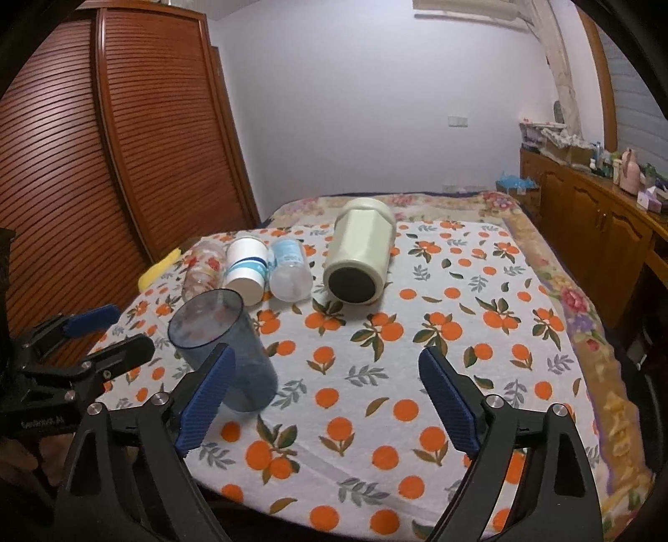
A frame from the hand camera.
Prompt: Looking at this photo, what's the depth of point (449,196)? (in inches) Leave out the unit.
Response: 51.1

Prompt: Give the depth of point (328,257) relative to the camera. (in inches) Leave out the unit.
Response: 11.4

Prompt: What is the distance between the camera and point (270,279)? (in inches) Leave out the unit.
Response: 12.2

